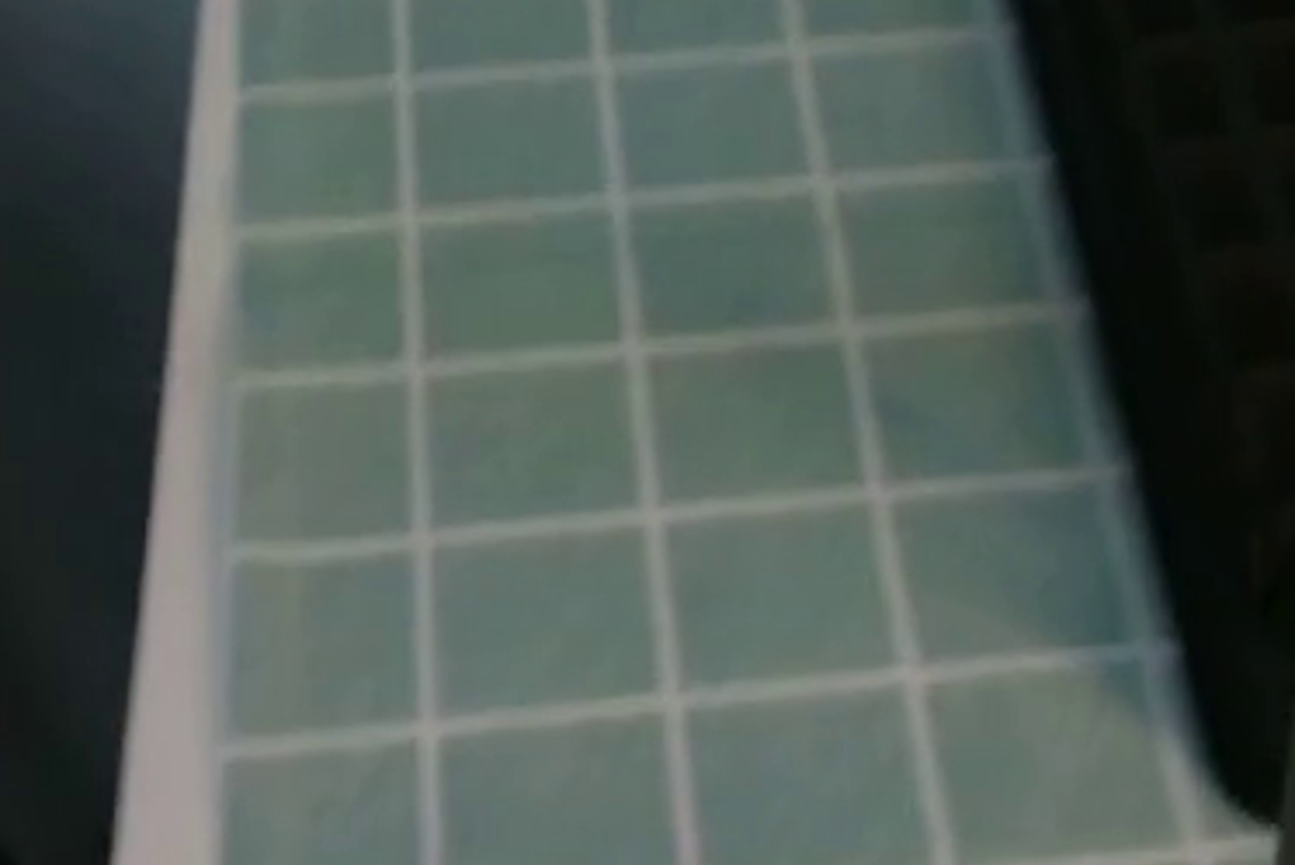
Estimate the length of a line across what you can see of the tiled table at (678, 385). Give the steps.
Real size ≈ 20.4 cm
Edges: (227, 385), (1098, 385)
Apparent size = 1098 − 227 = 871 px
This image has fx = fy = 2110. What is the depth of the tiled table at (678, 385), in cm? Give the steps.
Distance from the camera = focal length × real size ÷ apparent size = 2110 × 20.4 ÷ 871 = 49.4 cm
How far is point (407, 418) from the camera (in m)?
0.488
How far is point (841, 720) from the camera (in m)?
0.443
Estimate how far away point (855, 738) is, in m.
0.440
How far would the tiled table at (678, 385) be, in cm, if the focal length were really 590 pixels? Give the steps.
Distance from the camera = focal length × real size ÷ apparent size = 590 × 20.4 ÷ 871 = 13.8 cm
